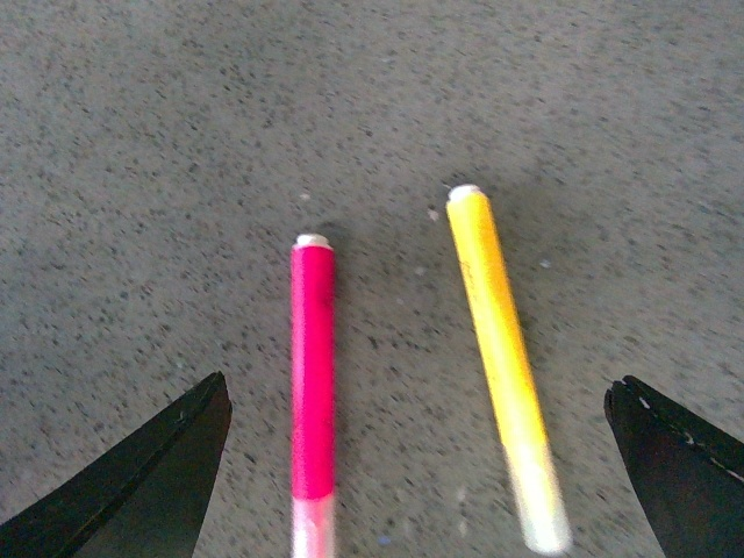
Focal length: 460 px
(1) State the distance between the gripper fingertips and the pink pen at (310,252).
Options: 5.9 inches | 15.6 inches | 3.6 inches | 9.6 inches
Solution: 3.6 inches
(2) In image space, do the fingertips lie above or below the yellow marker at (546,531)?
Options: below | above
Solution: above
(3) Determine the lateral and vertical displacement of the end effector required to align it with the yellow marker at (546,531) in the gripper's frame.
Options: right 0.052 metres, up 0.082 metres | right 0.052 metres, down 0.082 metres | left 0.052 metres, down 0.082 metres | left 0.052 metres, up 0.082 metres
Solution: right 0.052 metres, down 0.082 metres
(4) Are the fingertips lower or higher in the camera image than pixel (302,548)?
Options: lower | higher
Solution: higher
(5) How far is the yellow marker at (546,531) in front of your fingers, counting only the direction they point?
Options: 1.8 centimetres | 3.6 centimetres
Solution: 1.8 centimetres
